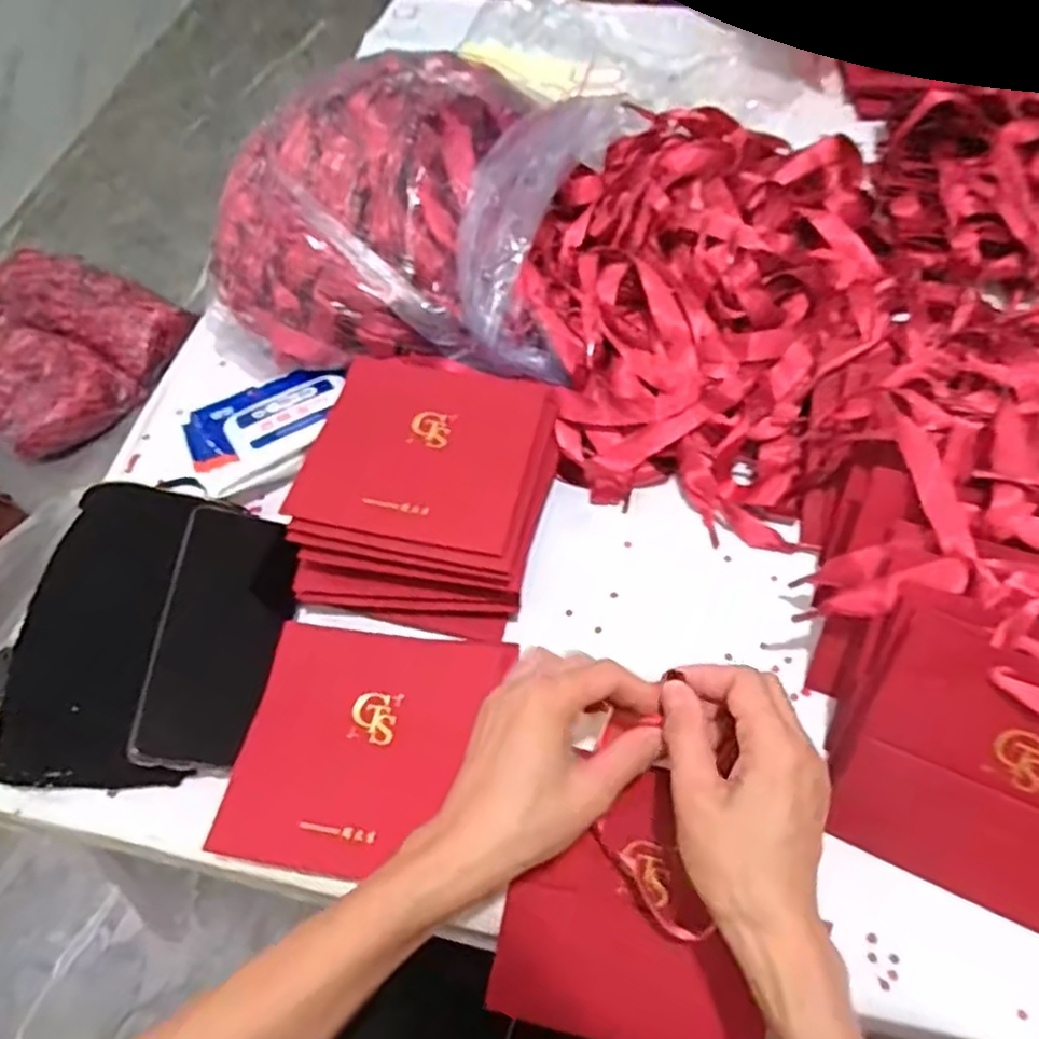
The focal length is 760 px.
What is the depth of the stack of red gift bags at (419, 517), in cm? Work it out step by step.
Edges: (448, 361), (386, 620)
Actual size ≈ 17.8 cm
Size in pixels = √((448 - 386)² + (620 - 361)²) = 266 px
Depth = focal length · actual size / size in pixels = 760 · 17.8 / 266 = 50.9 cm
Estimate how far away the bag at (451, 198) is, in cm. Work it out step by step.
Edges: (258, 127), (639, 127)
Actual size ≈ 29.2 cm
Size in pixels = 639 - 258 = 381 px
Depth = focal length · actual size / size in pixels = 760 · 29.2 / 381 = 58.2 cm
